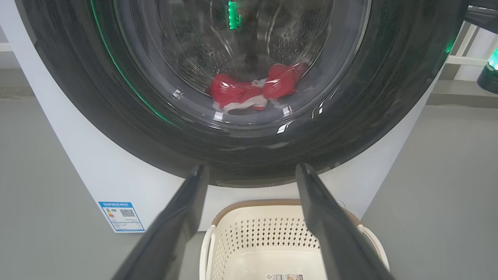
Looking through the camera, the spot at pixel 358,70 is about 275 mm away.
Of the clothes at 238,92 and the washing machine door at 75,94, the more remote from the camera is the clothes.
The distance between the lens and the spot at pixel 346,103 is 297 mm.
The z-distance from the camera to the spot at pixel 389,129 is 297 mm.
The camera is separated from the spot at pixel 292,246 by 494 mm.
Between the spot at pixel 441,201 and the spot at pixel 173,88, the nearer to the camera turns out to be the spot at pixel 173,88.
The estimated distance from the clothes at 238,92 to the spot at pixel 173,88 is 107 mm.
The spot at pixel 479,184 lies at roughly 684 mm from the camera.
